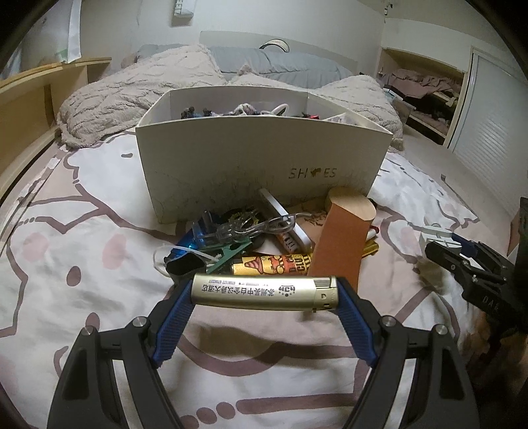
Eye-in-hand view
For the gold lighter, the width is 1.8 centimetres.
Relative to the camera, the gold lighter sits at a depth of 10.2 centimetres.
